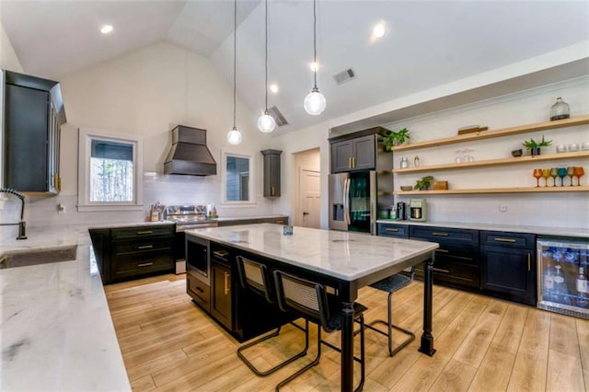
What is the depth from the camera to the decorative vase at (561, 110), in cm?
324.4
